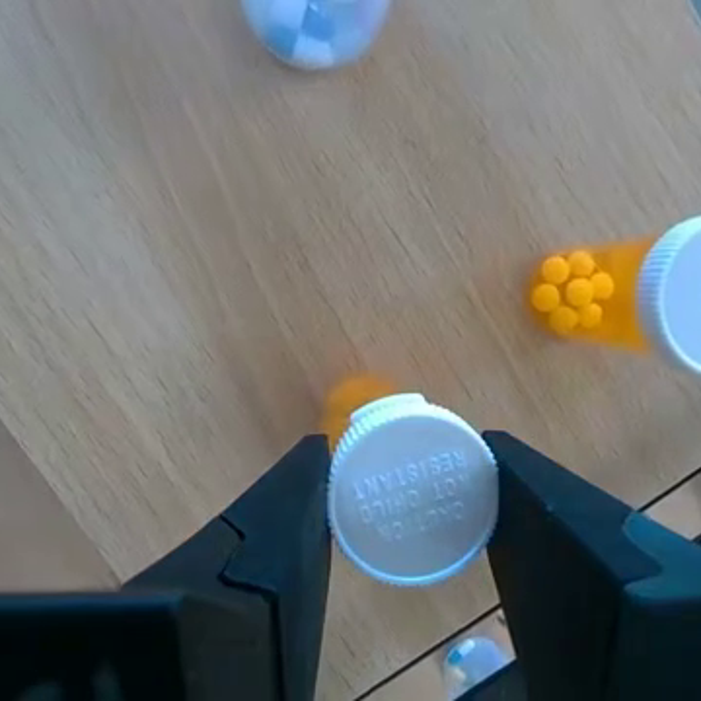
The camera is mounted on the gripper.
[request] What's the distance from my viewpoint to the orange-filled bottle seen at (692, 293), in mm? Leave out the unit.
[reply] 96
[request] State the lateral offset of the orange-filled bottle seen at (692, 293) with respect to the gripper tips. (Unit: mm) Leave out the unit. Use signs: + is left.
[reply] -41
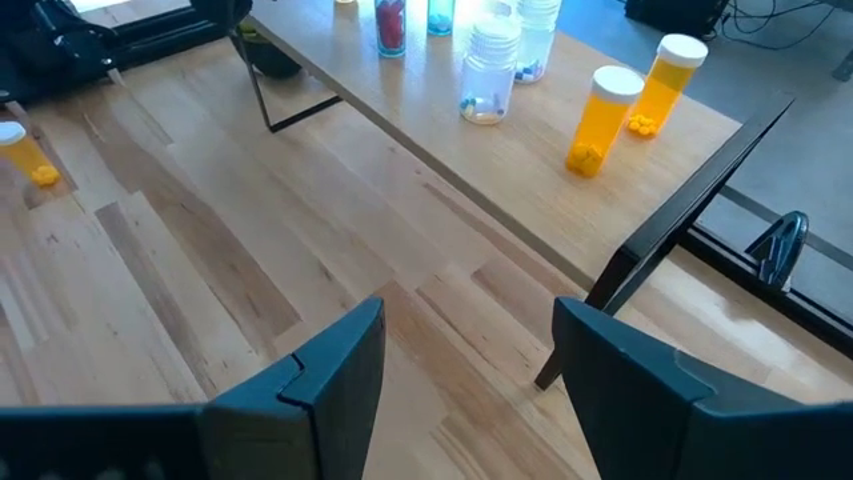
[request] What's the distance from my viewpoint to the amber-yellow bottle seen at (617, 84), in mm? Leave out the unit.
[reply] 225
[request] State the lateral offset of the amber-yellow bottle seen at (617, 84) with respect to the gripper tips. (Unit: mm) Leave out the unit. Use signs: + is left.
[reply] -84
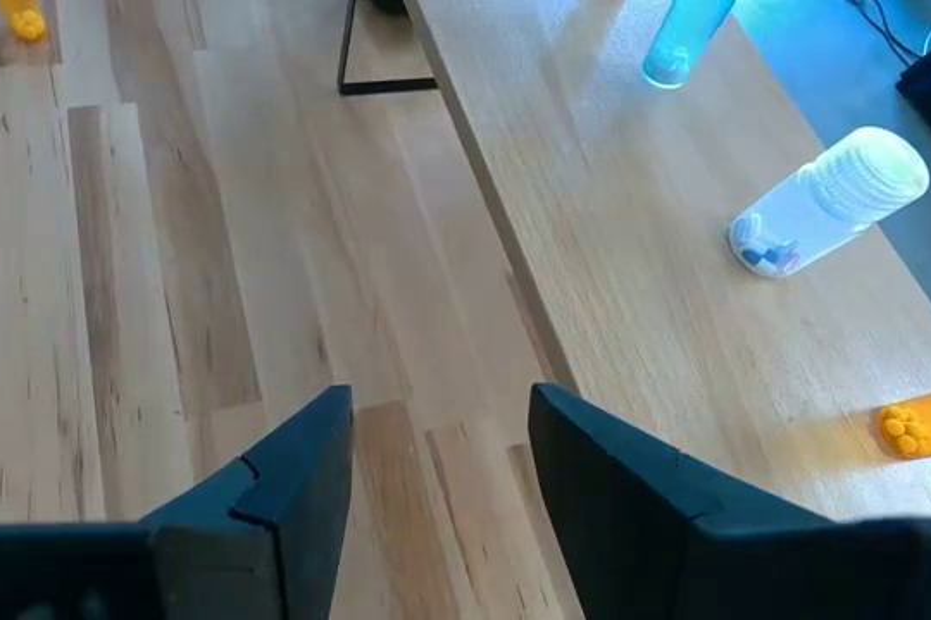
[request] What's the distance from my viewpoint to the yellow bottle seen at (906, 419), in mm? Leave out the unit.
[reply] 218
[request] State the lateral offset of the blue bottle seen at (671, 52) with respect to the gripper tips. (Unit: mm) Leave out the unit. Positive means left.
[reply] -121
